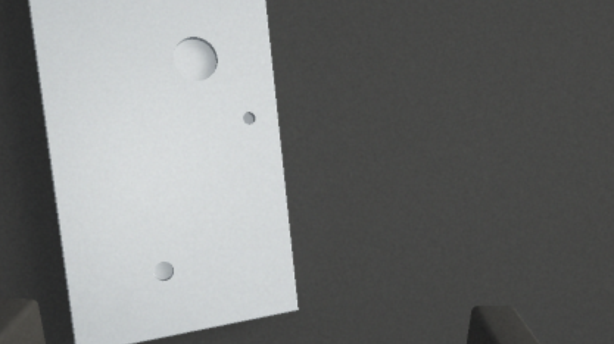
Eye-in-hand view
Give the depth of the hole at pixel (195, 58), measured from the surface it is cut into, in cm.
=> Roughly 0.3 cm.
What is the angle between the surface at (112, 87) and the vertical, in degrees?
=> Roughly 90°.
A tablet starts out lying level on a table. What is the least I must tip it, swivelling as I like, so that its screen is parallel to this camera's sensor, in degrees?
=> Roughly 19°.
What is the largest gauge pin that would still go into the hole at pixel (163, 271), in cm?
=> Roughly 0.7 cm.
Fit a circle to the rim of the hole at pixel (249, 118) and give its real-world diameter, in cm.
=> Roughly 0.5 cm.
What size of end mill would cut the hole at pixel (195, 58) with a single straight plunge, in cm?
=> Roughly 1.6 cm.
